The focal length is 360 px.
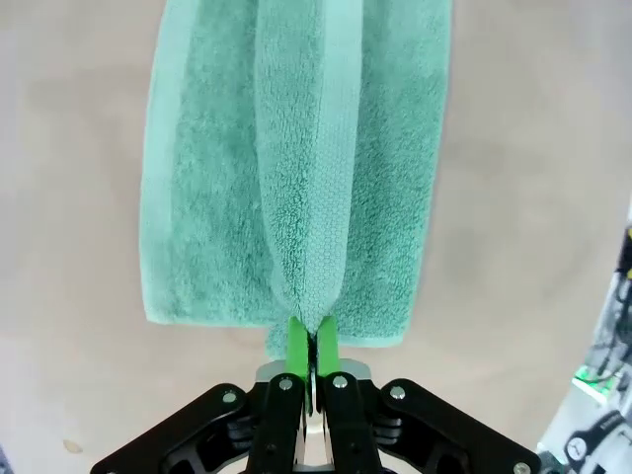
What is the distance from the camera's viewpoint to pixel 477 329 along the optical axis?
0.253 metres

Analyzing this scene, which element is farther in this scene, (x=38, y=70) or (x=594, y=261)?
(x=594, y=261)

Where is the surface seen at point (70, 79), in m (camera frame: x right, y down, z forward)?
(-0.147, -0.098, 0.164)

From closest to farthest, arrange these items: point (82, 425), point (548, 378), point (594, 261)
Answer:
point (82, 425)
point (594, 261)
point (548, 378)

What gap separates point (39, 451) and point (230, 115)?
1.125 ft

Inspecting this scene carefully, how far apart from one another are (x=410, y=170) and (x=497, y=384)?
21.0cm

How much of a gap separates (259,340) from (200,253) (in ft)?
0.222

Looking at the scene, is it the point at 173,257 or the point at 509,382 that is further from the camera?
the point at 509,382

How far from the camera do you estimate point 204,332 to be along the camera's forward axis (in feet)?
0.710

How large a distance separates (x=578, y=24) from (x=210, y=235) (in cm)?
33.7

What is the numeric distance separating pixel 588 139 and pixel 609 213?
0.078m

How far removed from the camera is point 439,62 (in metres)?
0.195

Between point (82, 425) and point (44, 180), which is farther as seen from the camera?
point (82, 425)

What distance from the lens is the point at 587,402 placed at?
416mm

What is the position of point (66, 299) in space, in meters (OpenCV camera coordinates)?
(-0.165, 0.038, 0.196)

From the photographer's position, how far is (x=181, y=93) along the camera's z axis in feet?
0.587

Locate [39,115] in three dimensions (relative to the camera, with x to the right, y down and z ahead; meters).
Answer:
(-0.170, -0.079, 0.165)

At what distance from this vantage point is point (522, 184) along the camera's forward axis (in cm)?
22.8

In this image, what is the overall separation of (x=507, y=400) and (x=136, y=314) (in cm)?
32.2

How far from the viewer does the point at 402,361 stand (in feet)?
0.810

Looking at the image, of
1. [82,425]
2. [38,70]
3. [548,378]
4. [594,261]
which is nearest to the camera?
[38,70]

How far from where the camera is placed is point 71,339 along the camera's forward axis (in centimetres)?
20.3

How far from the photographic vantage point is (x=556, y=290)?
26.0 cm
